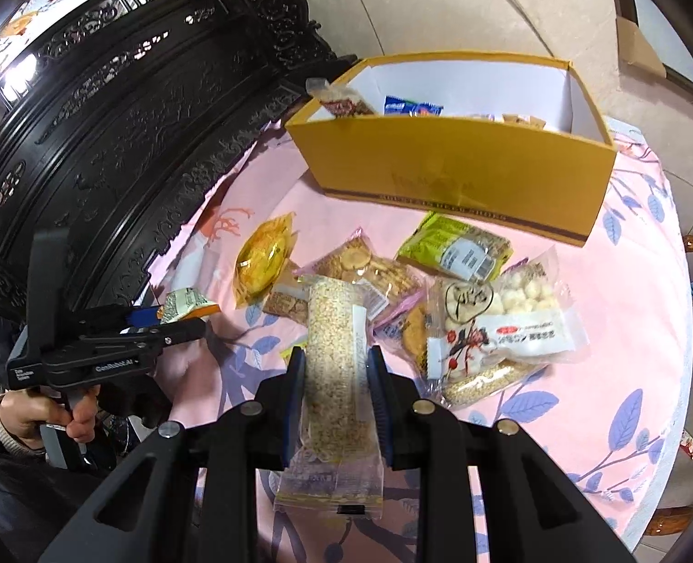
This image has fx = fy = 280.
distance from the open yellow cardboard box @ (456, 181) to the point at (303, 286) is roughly 179 mm
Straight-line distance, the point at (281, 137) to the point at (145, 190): 317 mm.
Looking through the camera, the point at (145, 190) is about 355 mm away.
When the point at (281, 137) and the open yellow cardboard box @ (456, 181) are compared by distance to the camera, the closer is the open yellow cardboard box @ (456, 181).
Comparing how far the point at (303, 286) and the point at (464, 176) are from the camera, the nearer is the point at (464, 176).
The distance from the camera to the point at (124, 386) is 233 mm.
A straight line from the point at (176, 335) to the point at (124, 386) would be 154 mm long.
